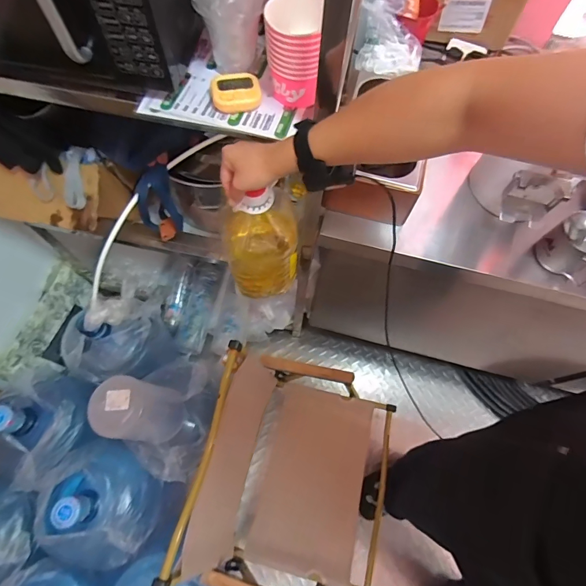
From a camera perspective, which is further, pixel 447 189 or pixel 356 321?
pixel 356 321

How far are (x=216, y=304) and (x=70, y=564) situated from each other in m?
0.774

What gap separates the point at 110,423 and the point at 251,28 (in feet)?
2.418

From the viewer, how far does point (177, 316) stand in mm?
1247

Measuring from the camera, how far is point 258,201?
1.988ft

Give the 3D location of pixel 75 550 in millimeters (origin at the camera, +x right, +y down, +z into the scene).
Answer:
(-476, 565, 810)

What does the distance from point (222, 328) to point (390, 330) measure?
1.724ft

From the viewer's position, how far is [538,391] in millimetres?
1321

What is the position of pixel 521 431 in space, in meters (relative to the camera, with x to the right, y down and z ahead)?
(0.314, 0.190, 0.507)

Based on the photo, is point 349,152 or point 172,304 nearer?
point 349,152

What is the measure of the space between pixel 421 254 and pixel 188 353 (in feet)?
2.764

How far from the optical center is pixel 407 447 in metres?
1.281

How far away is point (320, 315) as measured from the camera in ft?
4.194

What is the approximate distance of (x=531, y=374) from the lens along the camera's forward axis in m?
1.155

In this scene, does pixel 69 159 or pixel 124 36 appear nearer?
pixel 124 36

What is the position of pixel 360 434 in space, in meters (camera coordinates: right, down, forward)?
(0.195, 0.411, 1.069)

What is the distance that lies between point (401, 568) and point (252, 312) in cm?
91.1

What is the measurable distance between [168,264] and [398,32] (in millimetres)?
972

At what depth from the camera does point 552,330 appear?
3.124ft

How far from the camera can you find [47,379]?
0.966m

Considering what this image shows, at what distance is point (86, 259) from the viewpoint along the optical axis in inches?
51.31

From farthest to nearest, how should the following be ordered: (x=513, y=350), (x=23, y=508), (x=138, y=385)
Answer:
1. (x=513, y=350)
2. (x=23, y=508)
3. (x=138, y=385)

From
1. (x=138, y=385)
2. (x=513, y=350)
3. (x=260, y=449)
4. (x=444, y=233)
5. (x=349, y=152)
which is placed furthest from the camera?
(x=260, y=449)
